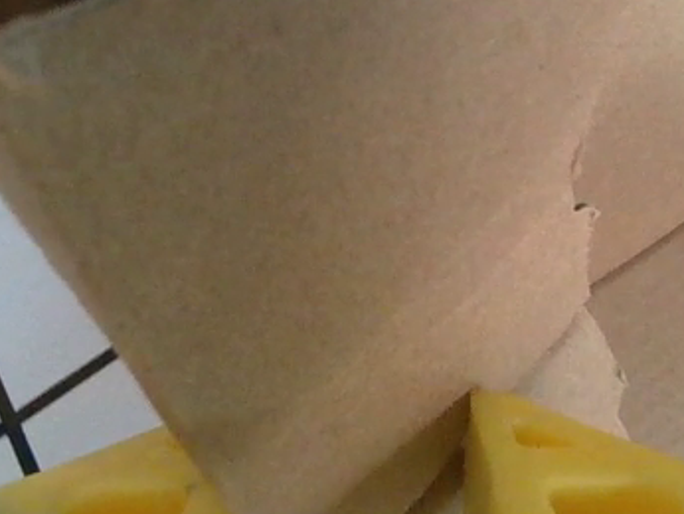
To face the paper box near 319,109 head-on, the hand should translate zero centimetres to the left and five centimetres up.
